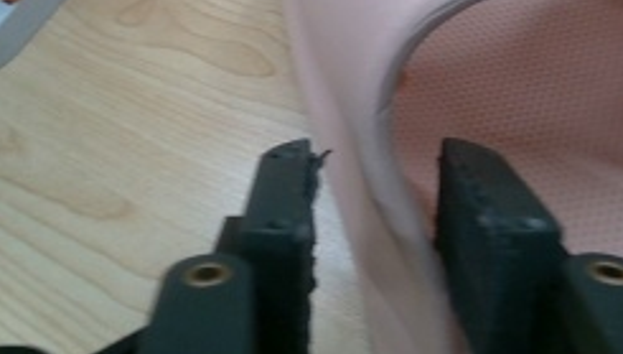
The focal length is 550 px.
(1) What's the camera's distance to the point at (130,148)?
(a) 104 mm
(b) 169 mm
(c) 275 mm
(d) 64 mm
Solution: b
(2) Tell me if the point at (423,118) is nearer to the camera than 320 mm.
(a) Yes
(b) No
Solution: a
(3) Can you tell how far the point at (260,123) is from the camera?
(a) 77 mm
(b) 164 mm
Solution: b
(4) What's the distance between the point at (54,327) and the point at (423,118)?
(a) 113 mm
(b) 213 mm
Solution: a
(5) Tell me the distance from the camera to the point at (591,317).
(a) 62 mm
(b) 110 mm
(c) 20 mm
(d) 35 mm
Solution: a
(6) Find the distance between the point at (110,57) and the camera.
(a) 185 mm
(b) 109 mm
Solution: a
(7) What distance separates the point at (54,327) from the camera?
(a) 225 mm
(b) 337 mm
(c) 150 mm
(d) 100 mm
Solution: c
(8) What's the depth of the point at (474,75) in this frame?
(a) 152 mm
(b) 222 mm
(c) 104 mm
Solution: a
